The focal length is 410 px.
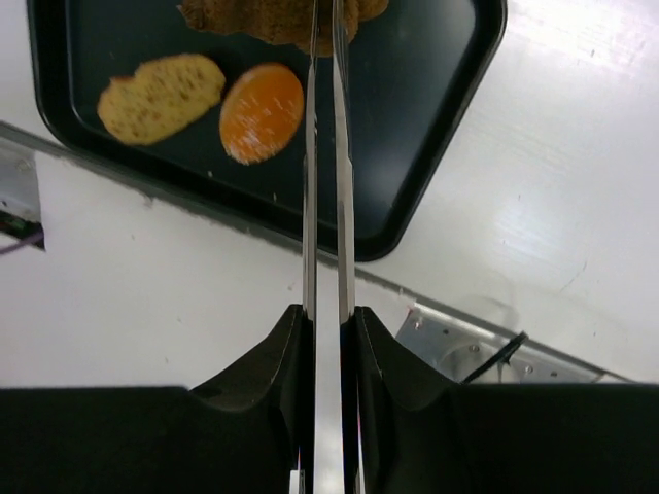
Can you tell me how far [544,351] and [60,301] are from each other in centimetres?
57.0

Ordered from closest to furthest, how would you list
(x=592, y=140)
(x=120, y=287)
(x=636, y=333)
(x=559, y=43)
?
(x=559, y=43)
(x=592, y=140)
(x=636, y=333)
(x=120, y=287)

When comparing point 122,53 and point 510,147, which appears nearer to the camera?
point 510,147

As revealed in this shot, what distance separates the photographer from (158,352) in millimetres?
522

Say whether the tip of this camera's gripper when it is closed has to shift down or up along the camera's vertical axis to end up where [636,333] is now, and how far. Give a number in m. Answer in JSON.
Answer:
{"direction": "down", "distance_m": 0.055}

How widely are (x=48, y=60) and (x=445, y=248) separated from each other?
0.378m

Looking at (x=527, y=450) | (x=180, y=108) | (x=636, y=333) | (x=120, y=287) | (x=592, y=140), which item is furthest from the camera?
(x=120, y=287)

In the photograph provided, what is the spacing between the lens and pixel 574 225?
33.5 centimetres

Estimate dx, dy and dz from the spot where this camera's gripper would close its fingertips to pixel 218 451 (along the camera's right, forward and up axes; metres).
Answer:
(-0.010, -0.105, 0.000)

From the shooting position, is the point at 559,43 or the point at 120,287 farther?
the point at 120,287

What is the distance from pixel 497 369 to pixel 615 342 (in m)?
0.116

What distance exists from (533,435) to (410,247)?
0.350 meters

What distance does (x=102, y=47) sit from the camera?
337mm

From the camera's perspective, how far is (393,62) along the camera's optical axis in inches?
11.80

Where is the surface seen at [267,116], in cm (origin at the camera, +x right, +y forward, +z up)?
(-5.2, 30.0, 10.0)

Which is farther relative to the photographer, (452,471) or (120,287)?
(120,287)

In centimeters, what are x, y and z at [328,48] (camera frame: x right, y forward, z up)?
(-0.4, 19.2, 9.7)

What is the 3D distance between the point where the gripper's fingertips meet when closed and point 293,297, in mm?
285

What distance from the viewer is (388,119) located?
32.1cm

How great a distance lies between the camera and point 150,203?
403 mm

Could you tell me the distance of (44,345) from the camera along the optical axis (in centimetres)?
56.5

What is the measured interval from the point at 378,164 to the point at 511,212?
0.392 ft

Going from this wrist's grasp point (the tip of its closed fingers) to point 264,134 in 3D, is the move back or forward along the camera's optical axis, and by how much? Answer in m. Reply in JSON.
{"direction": "forward", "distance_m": 0.156}

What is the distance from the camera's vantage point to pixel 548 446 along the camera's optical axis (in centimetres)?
3.1

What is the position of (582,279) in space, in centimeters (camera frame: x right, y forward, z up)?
(21.9, 35.8, -2.4)

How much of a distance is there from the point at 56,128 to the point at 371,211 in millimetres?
295

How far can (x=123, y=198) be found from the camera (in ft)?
1.334
